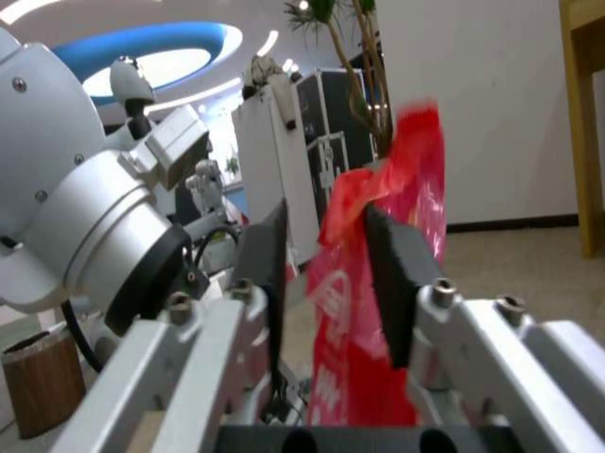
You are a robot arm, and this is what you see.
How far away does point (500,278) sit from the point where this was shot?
~1.26 m.
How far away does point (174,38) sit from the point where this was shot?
~4.23 m.
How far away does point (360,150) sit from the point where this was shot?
~2.86 m.
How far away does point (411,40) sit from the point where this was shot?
~1.93 m.
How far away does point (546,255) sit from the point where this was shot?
~1.34 m.
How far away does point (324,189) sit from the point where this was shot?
~2.27 m.
